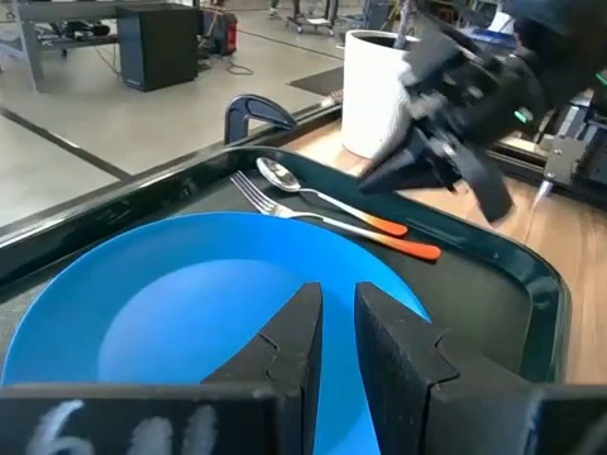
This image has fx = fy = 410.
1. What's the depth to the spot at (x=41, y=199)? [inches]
Depth: 75.1 in.
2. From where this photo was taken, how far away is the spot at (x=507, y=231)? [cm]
The depth is 43.5 cm.
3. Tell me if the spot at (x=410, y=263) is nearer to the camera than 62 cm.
Yes.
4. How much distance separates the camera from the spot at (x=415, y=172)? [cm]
It's roughly 35.1 cm from the lens.
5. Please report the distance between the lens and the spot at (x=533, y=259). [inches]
The depth is 13.9 in.
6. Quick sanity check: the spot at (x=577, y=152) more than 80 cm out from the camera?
No.
